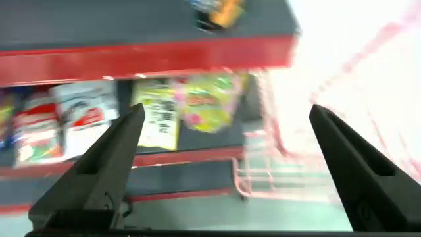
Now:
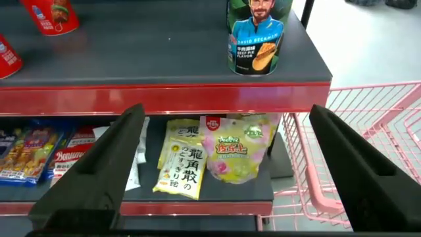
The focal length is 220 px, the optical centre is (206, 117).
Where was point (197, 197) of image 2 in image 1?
[174, 148]
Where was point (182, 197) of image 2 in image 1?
[159, 149]
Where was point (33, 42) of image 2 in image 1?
out of view
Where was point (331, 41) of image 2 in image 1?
out of view
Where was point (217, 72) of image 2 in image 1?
[179, 29]
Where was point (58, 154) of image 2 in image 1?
[18, 117]
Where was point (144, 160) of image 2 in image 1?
[117, 116]
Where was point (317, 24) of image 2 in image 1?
out of view
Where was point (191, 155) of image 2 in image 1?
[164, 107]
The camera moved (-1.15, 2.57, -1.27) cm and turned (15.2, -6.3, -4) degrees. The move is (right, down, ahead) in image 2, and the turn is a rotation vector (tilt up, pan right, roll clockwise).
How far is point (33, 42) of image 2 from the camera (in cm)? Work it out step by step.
Match in image 1: out of view, so can't triangulate
Depth by eye ≈ 38.0 cm
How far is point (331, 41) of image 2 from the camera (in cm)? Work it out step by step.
Match in image 1: out of view, so can't triangulate
Depth by eye ≈ 201.7 cm
